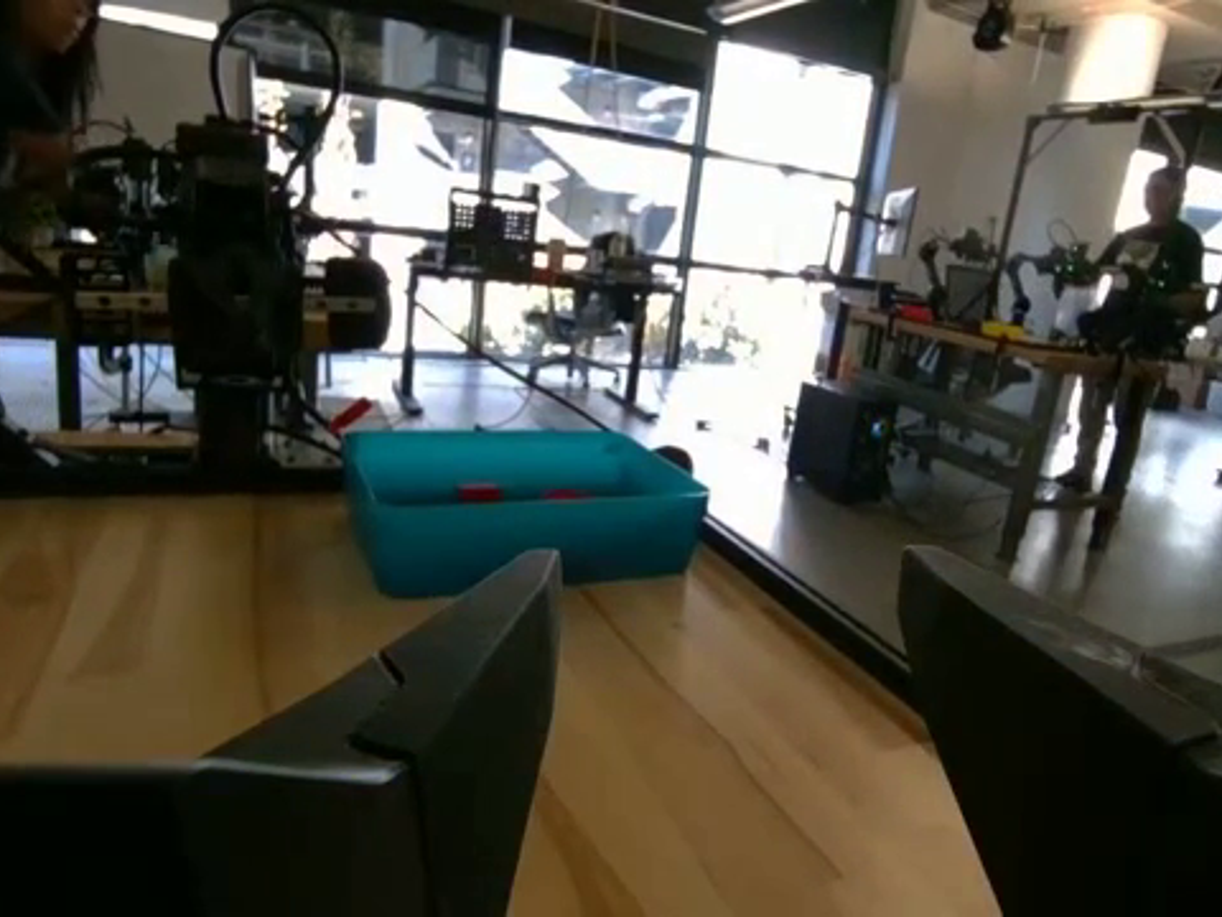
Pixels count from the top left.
1. Is the breadth of the black basket smaller than 0.2 metres?
No
2. What distance is the black basket from the camera at? Answer in a sentence.
The range from the camera to the black basket is 3.92 metres.
